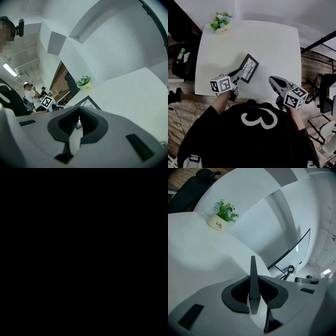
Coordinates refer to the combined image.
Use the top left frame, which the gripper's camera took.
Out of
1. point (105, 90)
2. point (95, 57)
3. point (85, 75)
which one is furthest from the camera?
point (95, 57)

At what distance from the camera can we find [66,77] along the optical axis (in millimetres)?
1101

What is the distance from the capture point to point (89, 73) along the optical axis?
0.597 m

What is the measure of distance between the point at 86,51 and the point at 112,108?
710mm

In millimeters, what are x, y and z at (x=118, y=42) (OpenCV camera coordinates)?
(371, -439, 380)

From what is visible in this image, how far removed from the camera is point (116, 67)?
1.788ft

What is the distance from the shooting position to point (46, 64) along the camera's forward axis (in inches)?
58.62

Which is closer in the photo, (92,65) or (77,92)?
(92,65)

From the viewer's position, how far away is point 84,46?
60.8 cm

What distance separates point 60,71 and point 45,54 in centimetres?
78.0

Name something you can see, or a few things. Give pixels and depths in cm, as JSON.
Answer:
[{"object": "pot", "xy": [86, 84], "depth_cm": 56.1}]

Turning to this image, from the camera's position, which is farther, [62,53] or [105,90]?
[62,53]

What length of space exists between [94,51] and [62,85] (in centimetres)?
165.8

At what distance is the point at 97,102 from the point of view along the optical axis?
1.029 feet

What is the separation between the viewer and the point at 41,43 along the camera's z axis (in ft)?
3.255

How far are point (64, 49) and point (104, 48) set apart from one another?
540mm

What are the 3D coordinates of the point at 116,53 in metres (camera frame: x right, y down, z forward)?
(0.374, -0.336, 0.458)

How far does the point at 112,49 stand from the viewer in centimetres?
45.1
